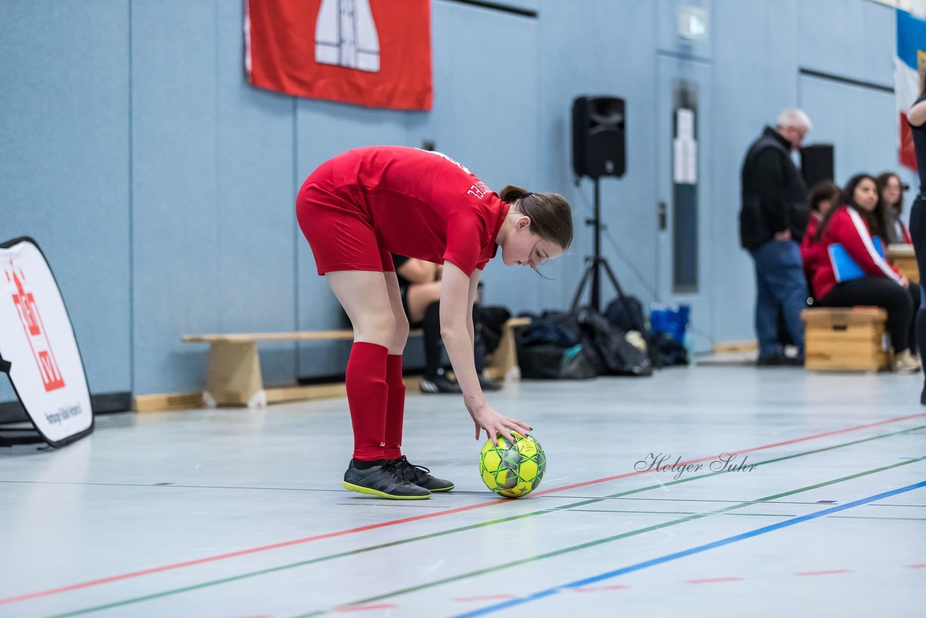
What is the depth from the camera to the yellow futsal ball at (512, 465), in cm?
596.7
